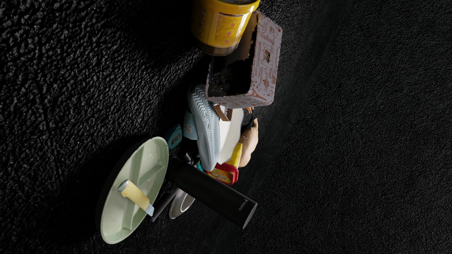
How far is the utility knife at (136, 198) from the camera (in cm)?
64.8
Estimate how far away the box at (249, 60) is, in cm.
72.3
